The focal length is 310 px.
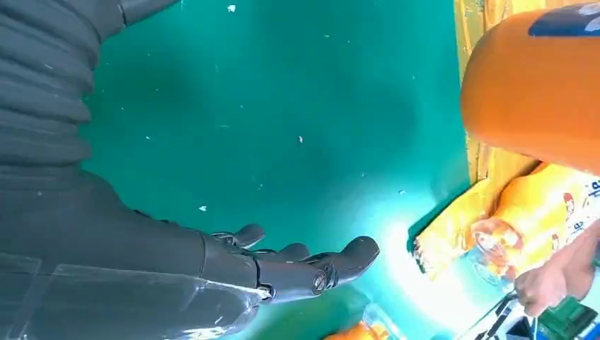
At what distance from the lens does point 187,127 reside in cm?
19.5

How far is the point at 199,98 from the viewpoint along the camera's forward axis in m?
0.191

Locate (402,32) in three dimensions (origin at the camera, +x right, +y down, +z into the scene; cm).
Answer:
(8.1, -11.1, 24.2)

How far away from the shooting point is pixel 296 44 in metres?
0.206

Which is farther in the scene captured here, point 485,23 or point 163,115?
point 485,23

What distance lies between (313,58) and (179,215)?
0.148 meters

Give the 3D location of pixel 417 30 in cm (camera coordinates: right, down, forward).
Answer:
(9.6, -11.6, 24.9)

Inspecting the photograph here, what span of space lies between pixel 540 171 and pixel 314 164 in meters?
0.344

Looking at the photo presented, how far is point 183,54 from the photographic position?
0.176 metres

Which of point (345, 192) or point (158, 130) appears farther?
point (345, 192)

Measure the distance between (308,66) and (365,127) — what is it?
0.082 m

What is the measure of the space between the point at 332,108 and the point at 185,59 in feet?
0.374

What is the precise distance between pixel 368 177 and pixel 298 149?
91 millimetres

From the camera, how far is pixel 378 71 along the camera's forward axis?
0.815 ft

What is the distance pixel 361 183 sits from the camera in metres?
0.299

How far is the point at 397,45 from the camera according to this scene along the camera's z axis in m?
0.245

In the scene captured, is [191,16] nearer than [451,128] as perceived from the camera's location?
Yes

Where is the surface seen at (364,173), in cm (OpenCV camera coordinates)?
(6.1, 0.2, 29.5)

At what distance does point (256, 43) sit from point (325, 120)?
0.082 meters

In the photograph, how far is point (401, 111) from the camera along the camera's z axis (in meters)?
0.281

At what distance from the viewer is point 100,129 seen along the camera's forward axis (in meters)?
0.172
